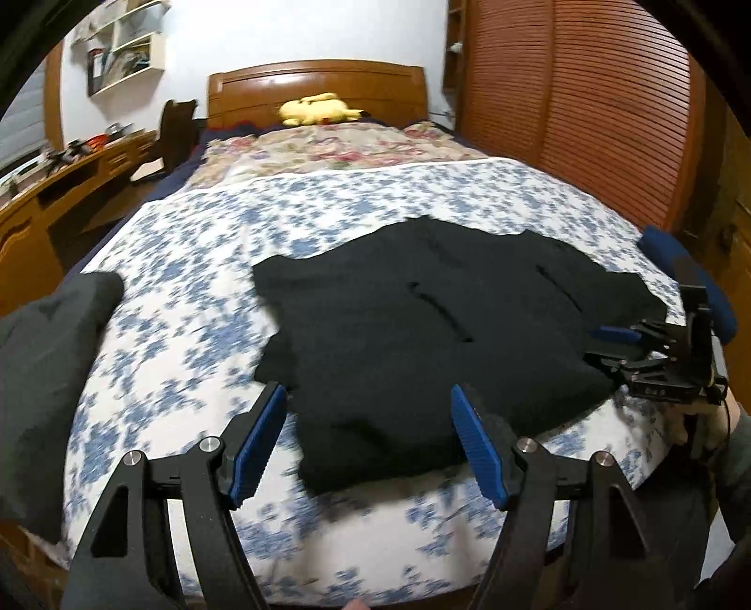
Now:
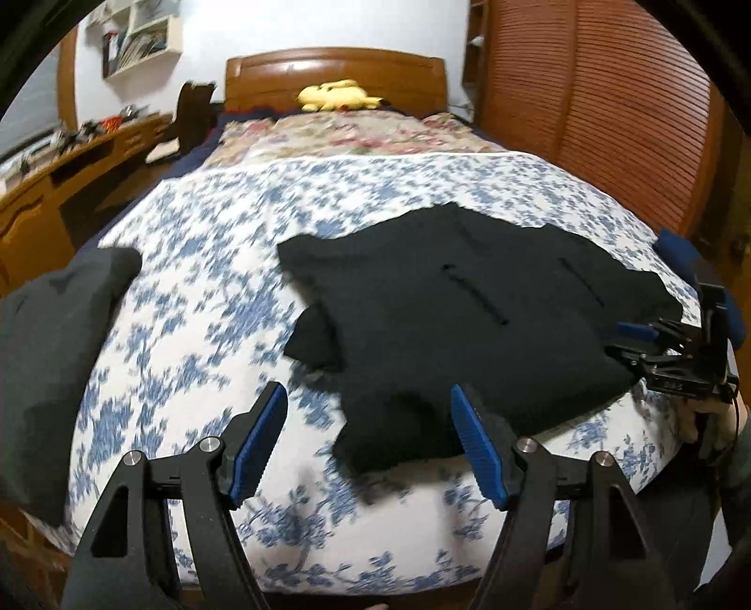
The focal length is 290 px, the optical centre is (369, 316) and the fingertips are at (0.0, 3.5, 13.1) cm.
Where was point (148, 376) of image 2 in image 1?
[132, 400]
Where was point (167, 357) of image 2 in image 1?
[149, 381]
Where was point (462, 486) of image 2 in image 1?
[426, 504]
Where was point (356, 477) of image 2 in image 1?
[318, 497]
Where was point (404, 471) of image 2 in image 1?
[365, 491]
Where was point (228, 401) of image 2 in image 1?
[204, 424]
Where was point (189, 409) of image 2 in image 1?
[170, 432]
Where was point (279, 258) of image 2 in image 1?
[255, 280]
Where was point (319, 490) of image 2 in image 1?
[285, 507]
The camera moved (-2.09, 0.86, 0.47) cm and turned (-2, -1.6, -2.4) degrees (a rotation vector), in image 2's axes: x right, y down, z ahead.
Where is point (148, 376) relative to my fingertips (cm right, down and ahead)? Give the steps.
Match in image 1: (132, 400)
Lens distortion: too large to triangulate
Depth ≈ 18.6 cm
Right of the camera ≈ -18.4 cm
Down from the camera ≈ 5.0 cm
From the fingertips = (right, down, depth) − fingertips = (-18.4, 5.0, 18.6) − (0.0, 3.5, 13.1) = (-18.4, 1.5, 5.5) cm
Between the fingers? no
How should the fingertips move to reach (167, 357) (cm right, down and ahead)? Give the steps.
Match in image 1: (149, 381)
Lens distortion: too large to triangulate
Depth ≈ 20.5 cm
Right of the camera ≈ -17.4 cm
Down from the camera ≈ 3.5 cm
From the fingertips = (right, down, depth) − fingertips = (-17.4, 3.5, 20.5) − (0.0, 3.5, 13.1) = (-17.4, 0.0, 7.4) cm
Between the fingers? no
